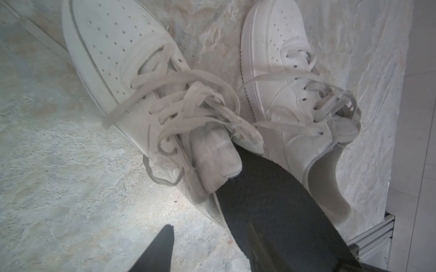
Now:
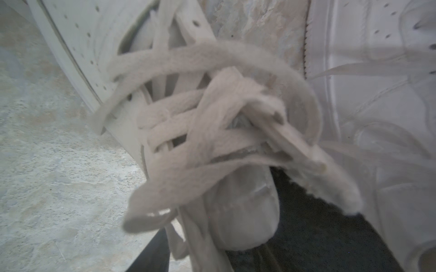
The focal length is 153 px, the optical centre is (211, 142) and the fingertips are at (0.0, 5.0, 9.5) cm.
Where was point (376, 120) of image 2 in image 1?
[278, 106]
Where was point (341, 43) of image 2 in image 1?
[258, 63]
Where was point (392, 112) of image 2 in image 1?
[284, 100]
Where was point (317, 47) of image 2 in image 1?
[247, 65]
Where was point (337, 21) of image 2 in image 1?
[255, 51]
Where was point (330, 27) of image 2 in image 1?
[251, 54]
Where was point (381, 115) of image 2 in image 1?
[279, 103]
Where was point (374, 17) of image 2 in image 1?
[270, 50]
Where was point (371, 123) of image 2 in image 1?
[276, 108]
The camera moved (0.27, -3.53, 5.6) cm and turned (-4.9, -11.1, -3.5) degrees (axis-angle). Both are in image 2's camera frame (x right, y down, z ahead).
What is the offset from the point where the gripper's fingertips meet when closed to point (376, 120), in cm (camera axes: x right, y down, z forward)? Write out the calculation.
Match in image 1: (278, 106)
Lens distortion: small
Corrected for the turn = (278, 106) rotated by (4.9, 11.1, 3.5) degrees = (322, 92)
Shift in x = 322 − 376 = -54 px
Pixels from centre = 322 − 211 = 111 px
Depth = (focal length × move right − pixels from centre × move ahead) ÷ shift = (153 × 0.27 − 111 × 5.6) ÷ (-54) = (41.31 − 621.6) ÷ (-54) = -580.29 ÷ (-54) = 10.7 cm
Right of the camera = (x − centre x) × depth ÷ focal length = (376 − 211) × 10.7 ÷ 153 = 11.5 cm
Down from the camera = (y − centre y) × depth ÷ focal length = (120 − 142) × 10.7 ÷ 153 = -1.5 cm
From the fingertips = (right, down, depth) − fingertips = (11.5, -1.5, 10.7) − (0.0, 5.0, 9.5) = (11.5, -6.5, 1.2) cm
Would closing now pinch that exact spot? no
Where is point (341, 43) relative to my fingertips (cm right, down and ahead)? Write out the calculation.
Match in image 1: (258, 63)
Lens distortion: small
Corrected for the turn = (258, 63) rotated by (4.9, 11.1, 3.5) degrees = (303, 42)
Shift in x = 303 − 341 = -38 px
Pixels from centre = 303 − 211 = 92 px
Depth = (focal length × move right − pixels from centre × move ahead) ÷ shift = (153 × 0.27 − 92 × 5.6) ÷ (-38) = (41.31 − 515.2) ÷ (-38) = -473.89 ÷ (-38) = 12.5 cm
Right of the camera ≈ 10.7 cm
Down from the camera ≈ -7.7 cm
From the fingertips = (right, down, depth) − fingertips = (10.7, -7.7, 12.5) − (0.0, 5.0, 9.5) = (10.7, -12.7, 3.0) cm
Would closing now pinch that exact spot? no
